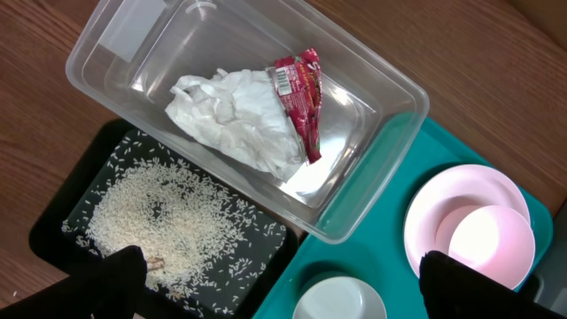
Prompt: I need to center on the pink plate at (x=469, y=185). Shift left or right? Format: JSON
Response: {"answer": "right"}

Prompt: How far in the gripper's pointing direction does the teal tray at (x=368, y=256) lie beyond the fingertips (millimeters)? Format: JSON
Response: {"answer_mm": 231}

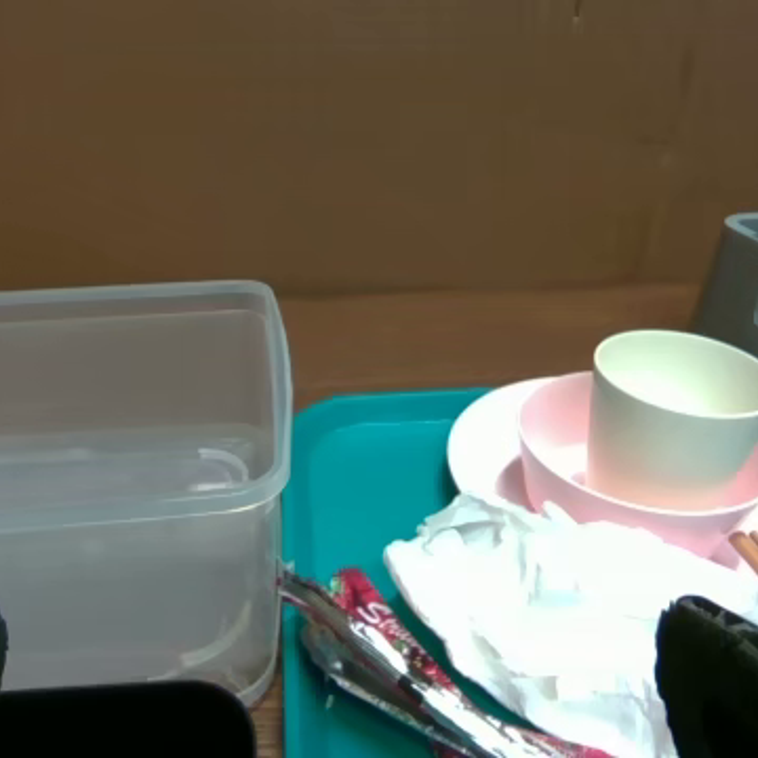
Prompt: I need to center on the white napkin at (x=540, y=592). Shift left or right? Format: JSON
Response: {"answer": "right"}

Prompt: How far in the gripper's pointing direction does the white napkin at (x=540, y=592) lie beyond the fingertips (millimeters)? Format: JSON
Response: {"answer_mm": 128}

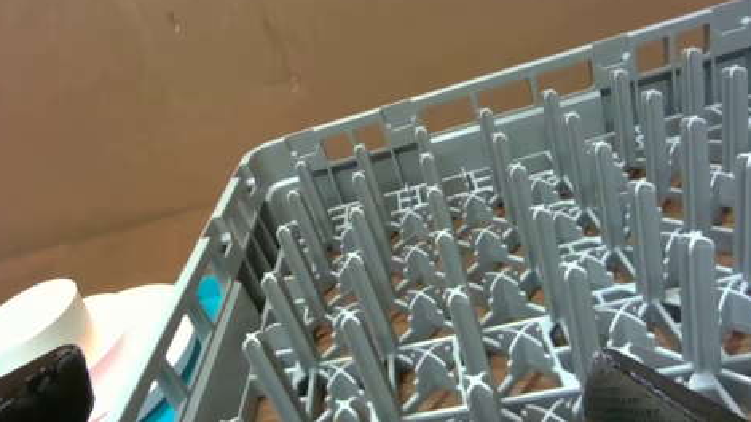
Prompt: I need to center on the grey dish rack at (x=571, y=246). Shift left or right? Format: JSON
Response: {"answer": "right"}

Prompt: How far in the gripper's pointing direction does the grey dish rack at (x=571, y=246) lie beyond the fingertips (millimeters)? Format: JSON
Response: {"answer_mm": 238}

